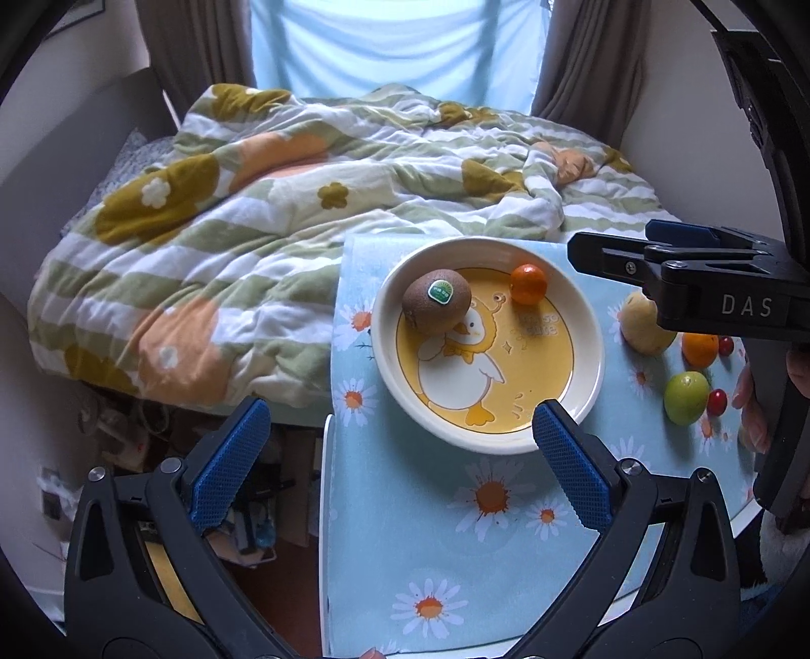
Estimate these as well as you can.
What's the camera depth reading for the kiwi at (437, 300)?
I'd estimate 23.8cm.
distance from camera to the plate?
That's 23.7cm.
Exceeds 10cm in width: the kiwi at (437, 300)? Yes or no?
No
